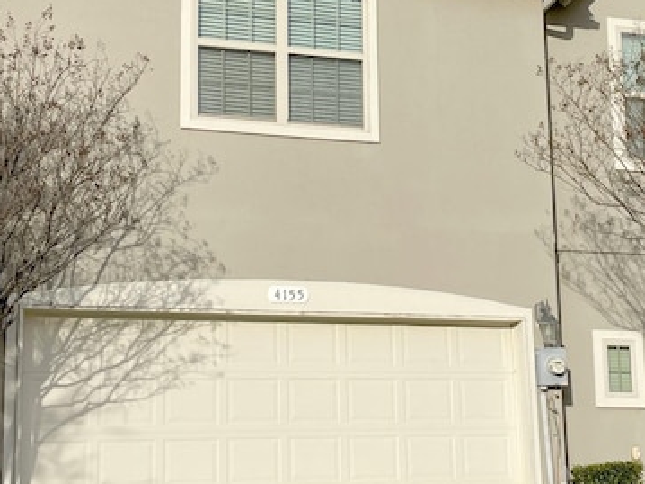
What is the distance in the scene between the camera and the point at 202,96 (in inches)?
557

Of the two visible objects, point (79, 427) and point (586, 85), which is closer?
point (79, 427)

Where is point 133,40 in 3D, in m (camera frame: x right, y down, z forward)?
(-1.94, -2.07, 13.96)

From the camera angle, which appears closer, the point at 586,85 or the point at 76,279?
the point at 76,279

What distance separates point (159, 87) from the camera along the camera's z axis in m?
13.9

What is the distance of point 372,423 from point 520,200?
3036 mm

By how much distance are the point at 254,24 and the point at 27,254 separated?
12.4ft

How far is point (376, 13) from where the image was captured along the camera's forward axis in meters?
15.0

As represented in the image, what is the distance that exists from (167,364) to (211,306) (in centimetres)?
71

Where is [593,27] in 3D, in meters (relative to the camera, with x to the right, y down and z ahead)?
(3.27, -2.58, 16.23)

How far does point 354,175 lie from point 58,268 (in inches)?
136

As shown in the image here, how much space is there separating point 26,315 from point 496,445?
5.25 metres

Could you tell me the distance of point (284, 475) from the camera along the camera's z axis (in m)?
13.9

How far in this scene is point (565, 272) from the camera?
1534 cm

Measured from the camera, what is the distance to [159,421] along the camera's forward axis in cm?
1352

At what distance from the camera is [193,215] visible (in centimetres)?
1387

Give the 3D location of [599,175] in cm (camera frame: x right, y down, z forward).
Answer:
(320, -77, 1563)

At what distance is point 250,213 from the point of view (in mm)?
14109

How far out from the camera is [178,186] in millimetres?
13833

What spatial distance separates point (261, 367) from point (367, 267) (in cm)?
157
